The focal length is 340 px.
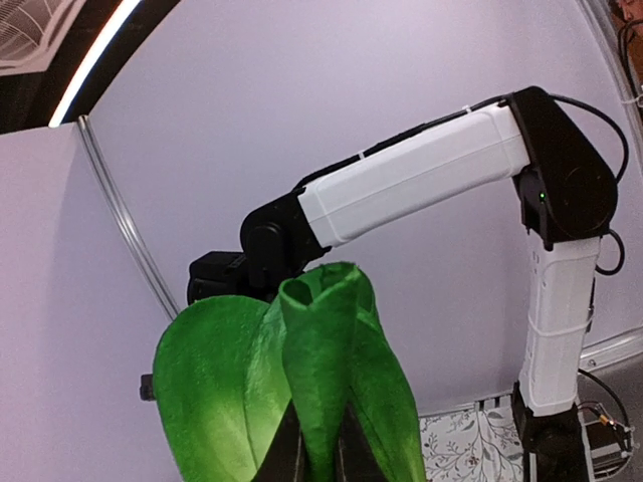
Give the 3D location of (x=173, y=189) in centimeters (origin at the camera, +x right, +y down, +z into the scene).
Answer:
(-31.8, -10.3, 70.0)

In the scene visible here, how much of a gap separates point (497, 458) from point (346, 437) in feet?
1.60

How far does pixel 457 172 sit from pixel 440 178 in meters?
0.01

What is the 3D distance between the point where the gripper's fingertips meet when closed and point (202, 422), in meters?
0.04

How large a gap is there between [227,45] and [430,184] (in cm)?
49.0

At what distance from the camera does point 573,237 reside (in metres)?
0.21

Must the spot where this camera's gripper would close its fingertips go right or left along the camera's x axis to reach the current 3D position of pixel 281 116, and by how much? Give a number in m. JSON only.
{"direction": "left", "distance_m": 0.062}

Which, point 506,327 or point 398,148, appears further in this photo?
point 506,327

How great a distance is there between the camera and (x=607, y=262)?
401 mm

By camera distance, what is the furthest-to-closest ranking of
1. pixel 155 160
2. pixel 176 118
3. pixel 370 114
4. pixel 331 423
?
1. pixel 155 160
2. pixel 176 118
3. pixel 370 114
4. pixel 331 423

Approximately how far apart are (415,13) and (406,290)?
44.2 cm

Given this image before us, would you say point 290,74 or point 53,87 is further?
point 53,87

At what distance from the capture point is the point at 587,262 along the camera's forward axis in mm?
217

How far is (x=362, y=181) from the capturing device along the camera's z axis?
0.815 feet

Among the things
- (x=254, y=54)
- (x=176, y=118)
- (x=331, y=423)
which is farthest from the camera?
(x=176, y=118)

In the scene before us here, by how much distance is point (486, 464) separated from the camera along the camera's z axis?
0.38m

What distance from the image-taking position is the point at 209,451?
0.10 metres

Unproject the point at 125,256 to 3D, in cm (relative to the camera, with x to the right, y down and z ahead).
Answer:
(-48.7, 5.0, 76.9)

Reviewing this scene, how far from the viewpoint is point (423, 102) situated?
455 millimetres

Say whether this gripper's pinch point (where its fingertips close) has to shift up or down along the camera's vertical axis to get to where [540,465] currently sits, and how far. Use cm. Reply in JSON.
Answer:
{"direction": "down", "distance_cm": 24.1}

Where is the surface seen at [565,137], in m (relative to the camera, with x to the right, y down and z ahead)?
(0.174, -0.070, 0.192)

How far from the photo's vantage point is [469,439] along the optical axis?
445 millimetres

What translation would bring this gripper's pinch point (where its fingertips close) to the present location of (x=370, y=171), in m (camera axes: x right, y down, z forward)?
(0.037, -0.099, 0.151)

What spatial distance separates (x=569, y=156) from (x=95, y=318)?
0.85m

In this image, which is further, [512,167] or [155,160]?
[155,160]

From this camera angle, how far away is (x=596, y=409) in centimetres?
33.8

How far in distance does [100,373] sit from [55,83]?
2.54m
